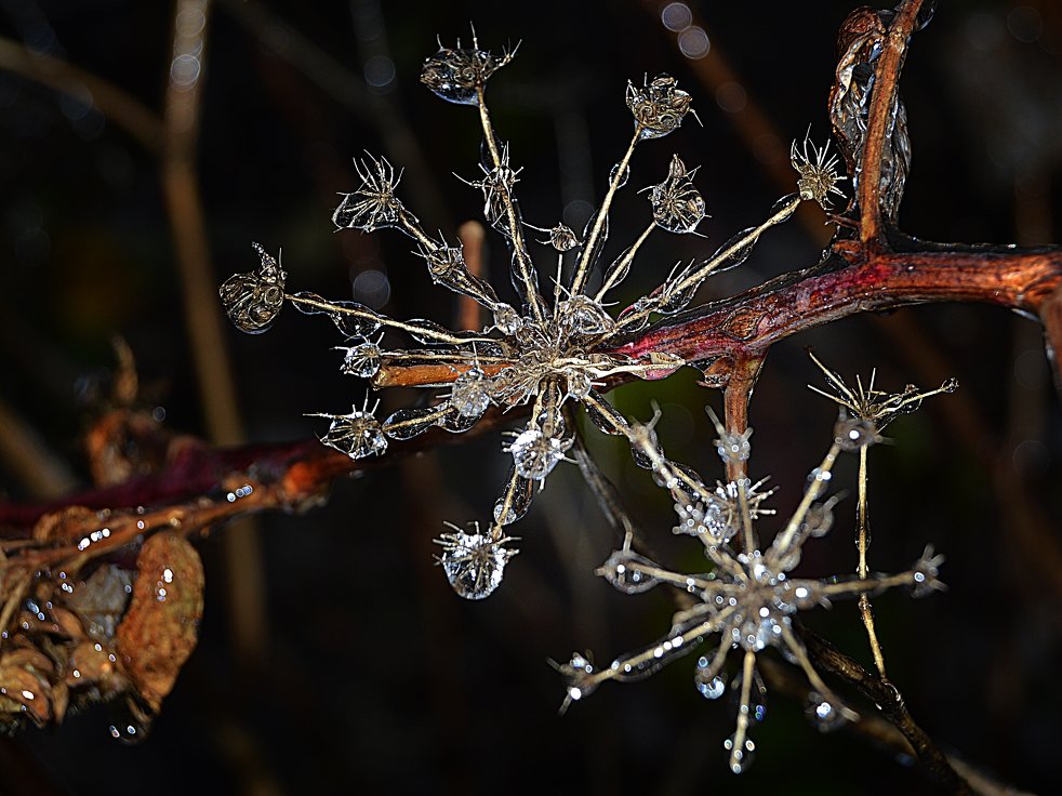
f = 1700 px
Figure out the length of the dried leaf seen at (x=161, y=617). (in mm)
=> About 19 mm, I think.
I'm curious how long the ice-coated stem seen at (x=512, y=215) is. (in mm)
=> Approximately 24 mm.
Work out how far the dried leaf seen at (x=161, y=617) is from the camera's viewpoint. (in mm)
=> 184 mm from the camera.
